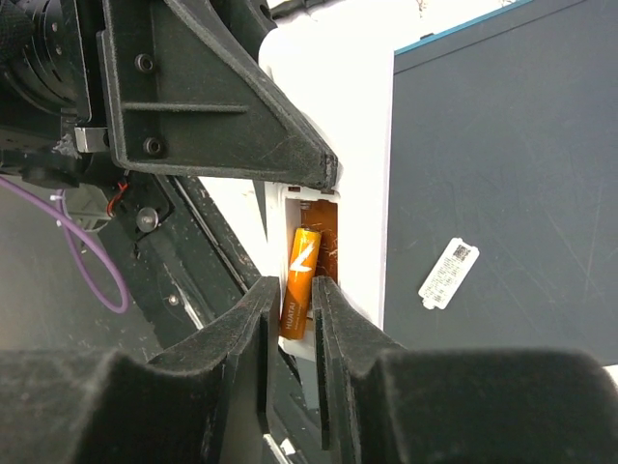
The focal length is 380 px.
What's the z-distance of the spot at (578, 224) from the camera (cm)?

roughly 28.4 centimetres

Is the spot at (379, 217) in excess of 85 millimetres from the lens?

yes

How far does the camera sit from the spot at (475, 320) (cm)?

roughly 30.4 centimetres

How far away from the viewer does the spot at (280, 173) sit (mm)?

roughly 130 millimetres

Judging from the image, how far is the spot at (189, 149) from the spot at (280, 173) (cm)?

roughly 4.2 centimetres

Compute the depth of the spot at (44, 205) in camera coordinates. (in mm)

roughly 360 millimetres

